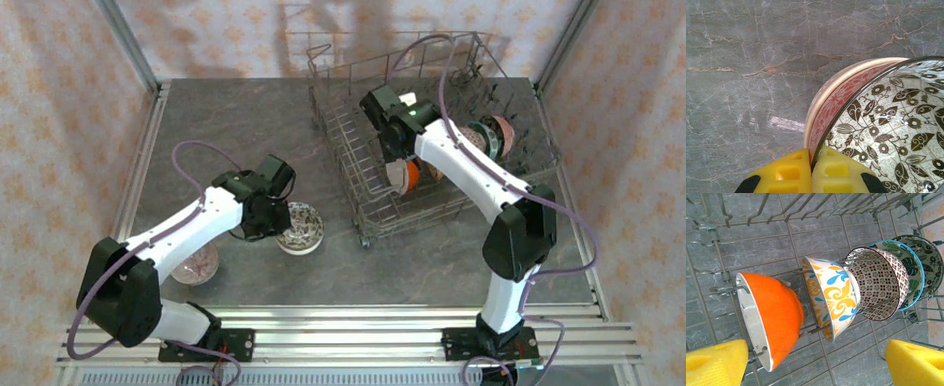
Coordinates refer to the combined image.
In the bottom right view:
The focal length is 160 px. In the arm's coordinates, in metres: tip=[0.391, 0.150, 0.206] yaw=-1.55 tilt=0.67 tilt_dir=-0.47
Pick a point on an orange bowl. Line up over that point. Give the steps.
Orange bowl: at (776, 313)
Going straight down, the gripper lands at: (791, 330)
Offset right in the image ≈ -0.017 m
Offset up in the image ≈ 0.017 m
Image right, in the arm's axes = (cos(yaw), sin(yaw)) = (cos(-1.55), sin(-1.55)) = (0.021, -1.000)
Image up, in the arm's axes = (-sin(yaw), cos(yaw)) = (1.000, 0.021)
Move = offset right × image right + offset up × image up = -0.017 × (0.021, -1.000) + 0.017 × (1.000, 0.021) = (0.017, 0.017) m
Goal = tip + move = (0.391, 0.150) + (0.017, 0.017) = (0.408, 0.167) m
Length of the move = √(0.017² + 0.017²) = 0.024 m
Lined up to begin with (within 0.02 m)? 0.024 ≥ 0.02, so no
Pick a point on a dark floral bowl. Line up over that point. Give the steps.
Dark floral bowl: at (929, 259)
Going straight down, the gripper lands at: (791, 330)
Offset right in the image ≈ 0.222 m
Offset up in the image ≈ 0.101 m
Image right, in the arm's axes = (cos(yaw), sin(yaw)) = (cos(-1.55), sin(-1.55)) = (0.021, -1.000)
Image up, in the arm's axes = (-sin(yaw), cos(yaw)) = (1.000, 0.021)
Move = offset right × image right + offset up × image up = 0.222 × (0.021, -1.000) + 0.101 × (1.000, 0.021) = (0.106, -0.220) m
Goal = tip + move = (0.391, 0.150) + (0.106, -0.220) = (0.497, -0.070) m
Length of the move = √(0.106² + (-0.220)²) = 0.244 m
Lined up to begin with (within 0.02 m)? 0.244 ≥ 0.02, so no
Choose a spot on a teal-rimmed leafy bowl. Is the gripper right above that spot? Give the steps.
Teal-rimmed leafy bowl: at (911, 271)
Going straight down, the gripper lands at: (791, 330)
Offset right in the image ≈ 0.183 m
Offset up in the image ≈ 0.078 m
Image right, in the arm's axes = (cos(yaw), sin(yaw)) = (cos(-1.55), sin(-1.55)) = (0.021, -1.000)
Image up, in the arm's axes = (-sin(yaw), cos(yaw)) = (1.000, 0.021)
Move = offset right × image right + offset up × image up = 0.183 × (0.021, -1.000) + 0.078 × (1.000, 0.021) = (0.082, -0.181) m
Goal = tip + move = (0.391, 0.150) + (0.082, -0.181) = (0.473, -0.031) m
Length of the move = √(0.082² + (-0.181)²) = 0.199 m
Lined up (within 0.02 m)? 0.199 ≥ 0.02, so no
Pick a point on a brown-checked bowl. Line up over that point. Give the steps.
Brown-checked bowl: at (881, 281)
Going straight down, the gripper lands at: (791, 330)
Offset right in the image ≈ 0.170 m
Offset up in the image ≈ 0.070 m
Image right, in the arm's axes = (cos(yaw), sin(yaw)) = (cos(-1.55), sin(-1.55)) = (0.021, -1.000)
Image up, in the arm's axes = (-sin(yaw), cos(yaw)) = (1.000, 0.021)
Move = offset right × image right + offset up × image up = 0.170 × (0.021, -1.000) + 0.070 × (1.000, 0.021) = (0.074, -0.169) m
Goal = tip + move = (0.391, 0.150) + (0.074, -0.169) = (0.465, -0.019) m
Length of the move = √(0.074² + (-0.169)²) = 0.184 m
Lined up to begin with (within 0.02 m)? 0.184 ≥ 0.02, so no
